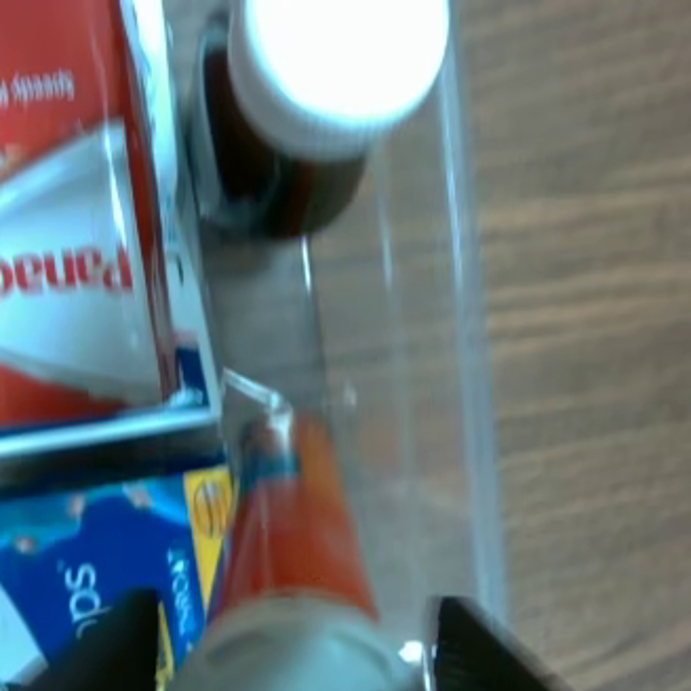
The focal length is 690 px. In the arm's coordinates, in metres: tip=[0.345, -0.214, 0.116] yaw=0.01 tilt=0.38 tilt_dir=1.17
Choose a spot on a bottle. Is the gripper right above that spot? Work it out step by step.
Bottle: at (317, 66)
Going straight down, the gripper lands at: (288, 624)
Gap right in the image ~ 0.005 m
Gap up in the image ~ 0.078 m
Image right, in the arm's axes = (cos(yaw), sin(yaw)) = (cos(0.01), sin(0.01)) = (1.000, 0.010)
Image up, in the arm's axes = (-sin(yaw), cos(yaw)) = (-0.010, 1.000)
Move = gap right * image right + gap up * image up = 0.005 * (1.000, 0.010) + 0.078 * (-0.010, 1.000) = (0.004, 0.078) m
Target = tip + move = (0.345, -0.214) + (0.004, 0.078) = (0.349, -0.136) m
Distance to move = sqrt(0.004**2 + 0.078**2) = 0.078 m
Lined up (within 0.02 m)? 0.078 >= 0.02, so no
